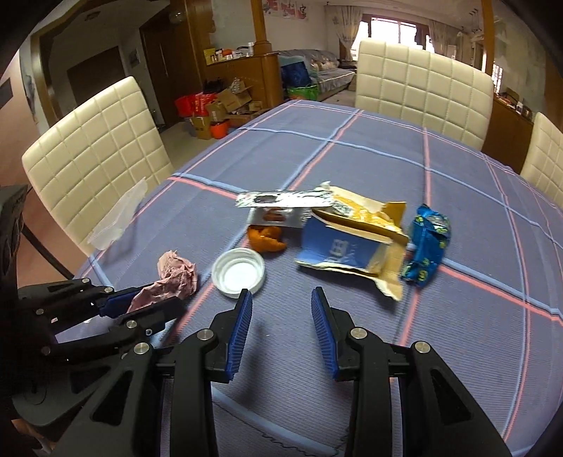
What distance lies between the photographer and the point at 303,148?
29.3 cm

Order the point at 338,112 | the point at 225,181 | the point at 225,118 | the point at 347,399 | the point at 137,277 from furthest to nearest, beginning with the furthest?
the point at 225,118 > the point at 338,112 > the point at 225,181 > the point at 137,277 > the point at 347,399

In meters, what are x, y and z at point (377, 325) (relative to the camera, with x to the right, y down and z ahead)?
(0.068, 0.061, 0.133)

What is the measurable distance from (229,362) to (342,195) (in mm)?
170

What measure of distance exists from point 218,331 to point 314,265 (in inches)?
3.51

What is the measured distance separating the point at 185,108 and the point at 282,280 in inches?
108.21

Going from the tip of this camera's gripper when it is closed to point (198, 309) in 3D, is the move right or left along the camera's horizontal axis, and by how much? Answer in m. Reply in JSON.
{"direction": "left", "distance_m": 0.066}

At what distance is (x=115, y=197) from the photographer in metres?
0.47

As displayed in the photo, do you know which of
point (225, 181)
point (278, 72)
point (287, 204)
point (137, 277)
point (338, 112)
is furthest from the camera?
point (278, 72)

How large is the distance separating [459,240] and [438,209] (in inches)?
1.80

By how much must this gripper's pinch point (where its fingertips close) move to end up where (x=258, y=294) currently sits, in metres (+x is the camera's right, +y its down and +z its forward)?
(-0.018, 0.005, 0.030)

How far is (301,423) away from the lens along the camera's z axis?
0.10m

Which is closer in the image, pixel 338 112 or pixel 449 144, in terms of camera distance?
pixel 449 144

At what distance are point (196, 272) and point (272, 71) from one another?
2285 mm

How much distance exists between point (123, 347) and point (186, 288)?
75 mm

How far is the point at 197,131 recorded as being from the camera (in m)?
2.22

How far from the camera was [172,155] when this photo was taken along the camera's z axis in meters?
2.08

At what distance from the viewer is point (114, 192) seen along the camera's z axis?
46.4 cm

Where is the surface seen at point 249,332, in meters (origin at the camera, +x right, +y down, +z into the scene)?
(-0.022, 0.065, 0.140)

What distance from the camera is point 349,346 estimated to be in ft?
0.23

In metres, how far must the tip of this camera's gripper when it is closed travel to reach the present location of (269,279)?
0.04

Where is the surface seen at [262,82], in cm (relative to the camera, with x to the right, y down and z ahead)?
(-19.9, -160.0, 178.2)

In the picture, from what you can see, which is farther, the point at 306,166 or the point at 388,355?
the point at 306,166

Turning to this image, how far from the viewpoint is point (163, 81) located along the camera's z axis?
2362mm

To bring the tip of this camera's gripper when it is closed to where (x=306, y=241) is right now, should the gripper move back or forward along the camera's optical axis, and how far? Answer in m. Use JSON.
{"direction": "forward", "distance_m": 0.048}

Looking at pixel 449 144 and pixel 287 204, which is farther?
pixel 449 144

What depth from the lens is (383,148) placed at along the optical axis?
28.6 cm
